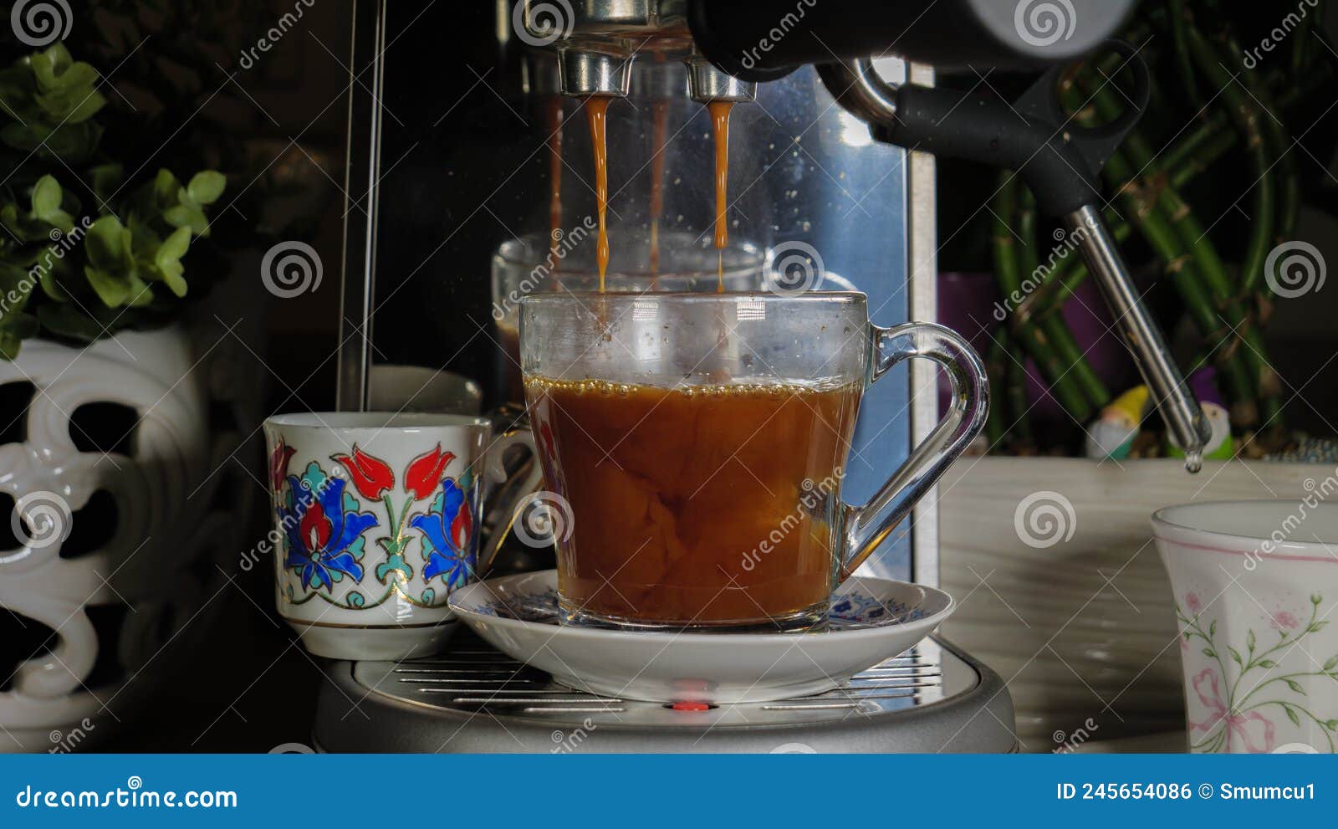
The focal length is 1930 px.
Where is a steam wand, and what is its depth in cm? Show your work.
Position in the image: (1050, 182)
Edge pixels: (870, 62), (1211, 436)
Span in the image = sqrt((1211 - 870)^2 + (436 - 62)^2) = 506 px
Real span: about 13.1 cm
Distance from the camera = focal length * real span / span in the image = 1930 * 13.1 / 506 = 50.0 cm
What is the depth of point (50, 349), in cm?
54.6
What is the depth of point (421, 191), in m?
0.552
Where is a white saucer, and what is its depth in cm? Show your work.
Position in the image: (702, 655)
Edge pixels: (462, 619), (927, 635)
Span in the image = sqrt((927 - 462)^2 + (635 - 619)^2) = 465 px
Real span: about 11.0 cm
Distance from the camera = focal length * real span / span in the image = 1930 * 11.0 / 465 = 45.7 cm
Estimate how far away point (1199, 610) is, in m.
0.499
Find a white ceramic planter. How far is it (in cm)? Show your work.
Position in the image: (1079, 584)
Edge pixels: (1023, 748), (1151, 461)
Span in the image = sqrt((1151 - 1023)^2 + (748 - 461)^2) = 314 px
Real span: about 9.3 cm
Distance from the camera = focal length * real span / span in the image = 1930 * 9.3 / 314 = 57.2 cm
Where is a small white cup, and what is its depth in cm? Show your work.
Position in the image: (378, 525)
Edge pixels: (329, 657), (418, 416)
Span in the image = sqrt((418 - 329)^2 + (657 - 416)^2) = 257 px
Real span: about 6.7 cm
Distance from the camera = focal length * real span / span in the image = 1930 * 6.7 / 257 = 50.3 cm
